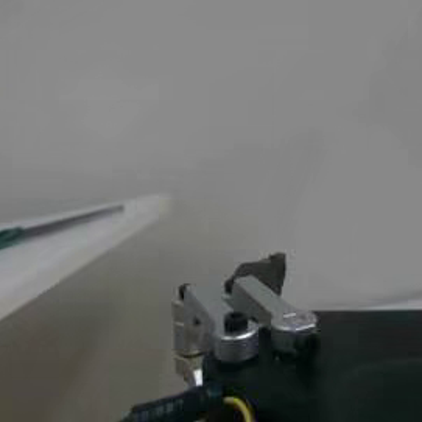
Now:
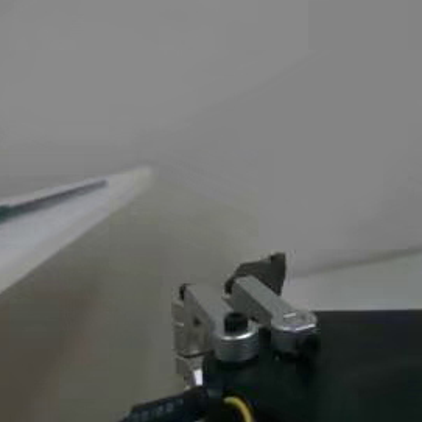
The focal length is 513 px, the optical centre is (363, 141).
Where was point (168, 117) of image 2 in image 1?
[191, 143]
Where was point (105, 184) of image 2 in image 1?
[122, 209]
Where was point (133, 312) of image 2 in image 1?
[145, 342]
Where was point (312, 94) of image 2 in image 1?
[337, 123]
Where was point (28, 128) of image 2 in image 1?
[53, 150]
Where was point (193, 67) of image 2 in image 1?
[218, 93]
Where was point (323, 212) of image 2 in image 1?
[344, 247]
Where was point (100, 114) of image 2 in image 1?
[124, 138]
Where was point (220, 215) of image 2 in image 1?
[238, 246]
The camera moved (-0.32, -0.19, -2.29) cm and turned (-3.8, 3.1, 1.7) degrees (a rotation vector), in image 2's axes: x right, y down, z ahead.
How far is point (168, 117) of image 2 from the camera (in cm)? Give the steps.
Same point in image 1: (191, 143)
Lens distortion: small
With the camera's turn undone = (191, 143) rotated by (3.8, -3.1, -1.7) degrees = (159, 114)
Parallax in x = 159 - 168 = -9 px, too small to triangulate
Depth by eye: about 67.4 cm
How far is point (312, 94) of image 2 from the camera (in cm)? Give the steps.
Same point in image 1: (337, 123)
Lens distortion: small
With the camera's turn undone = (337, 123) rotated by (3.8, -3.1, -1.7) degrees = (308, 90)
Parallax in x = 308 - 312 = -4 px, too small to triangulate
Depth by eye: about 66.8 cm
